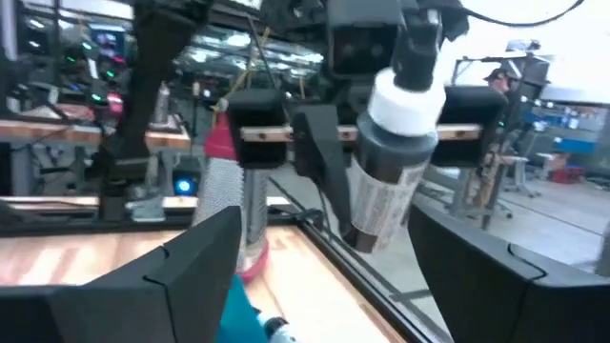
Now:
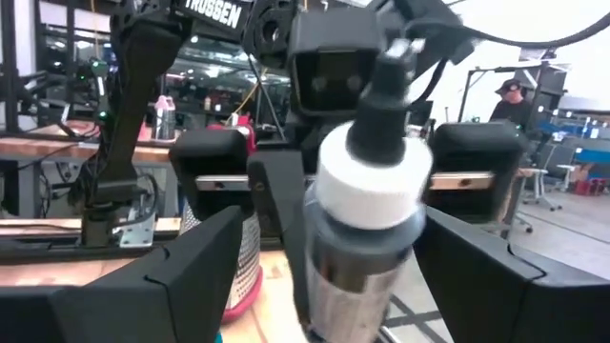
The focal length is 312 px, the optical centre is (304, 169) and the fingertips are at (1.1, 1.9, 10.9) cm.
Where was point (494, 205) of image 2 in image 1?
[481, 155]
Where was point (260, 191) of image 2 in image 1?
[300, 139]
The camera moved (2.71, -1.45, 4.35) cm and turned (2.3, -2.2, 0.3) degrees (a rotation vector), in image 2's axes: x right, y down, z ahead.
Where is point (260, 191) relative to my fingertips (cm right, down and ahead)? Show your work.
Same point in image 1: (300, 139)
Lens distortion: small
With the camera's turn undone = (300, 139) rotated by (-2.3, 2.2, -0.3) degrees = (312, 152)
Shift in x = 312 - 260 = 52 px
Pixels from centre = 312 - 304 = 8 px
Depth = (focal length · move right - pixels from centre · move ahead) / shift = (312 · 2.71 - 8 · 4.35) / 52 = (845.52 - 34.8) / 52 = 810.72 / 52 = 15.6 cm
Right of the camera = (x - centre x) · depth / focal length = (260 - 304) · 15.6 / 312 = -2.2 cm
Down from the camera = (y - centre y) · depth / focal length = (191 - 169) · 15.6 / 312 = 1.1 cm
From the fingertips = (right, down, depth) - fingertips = (-2.2, 1.1, 15.6) - (1.1, 1.9, 10.9) = (-3.3, -0.8, 4.7) cm
Between the fingers? no
